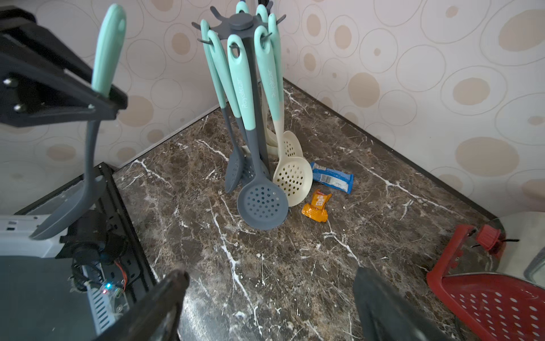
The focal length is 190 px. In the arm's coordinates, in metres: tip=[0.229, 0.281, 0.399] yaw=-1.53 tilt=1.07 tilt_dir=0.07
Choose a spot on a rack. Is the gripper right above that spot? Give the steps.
Rack: pixel (241, 22)
Spot straight below the gripper: (281, 302)
Gap right in the image ≈ -0.033 m
Gap up in the image ≈ 0.220 m
Image right, in the arm's axes = (cos(yaw), sin(yaw)) = (cos(-1.53), sin(-1.53)) = (0.041, -0.999)
Image up, in the arm's axes = (-sin(yaw), cos(yaw)) = (0.999, 0.041)
Move = gap right × image right + gap up × image up = -0.033 × (0.041, -0.999) + 0.220 × (0.999, 0.041) = (0.218, 0.042) m
Goal = tip + move = (0.229, 0.281) + (0.218, 0.042) = (0.447, 0.323) m
Length of the move = √(0.218² + 0.042²) = 0.222 m
Lined up (within 0.02 m)? 0.222 ≥ 0.02, so no
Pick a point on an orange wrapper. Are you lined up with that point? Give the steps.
Orange wrapper: pixel (317, 206)
Spot straight below the gripper: (281, 302)
Gap right in the image ≈ 0.099 m
Gap up in the image ≈ 0.196 m
Image right, in the arm's axes = (cos(yaw), sin(yaw)) = (cos(-1.53), sin(-1.53)) = (0.041, -0.999)
Image up, in the arm's axes = (-sin(yaw), cos(yaw)) = (0.999, 0.041)
Move = gap right × image right + gap up × image up = 0.099 × (0.041, -0.999) + 0.196 × (0.999, 0.041) = (0.200, -0.091) m
Goal = tip + move = (0.229, 0.281) + (0.200, -0.091) = (0.429, 0.190) m
Length of the move = √(0.200² + (-0.091)²) = 0.220 m
Lined up (within 0.02 m)? 0.220 ≥ 0.02, so no
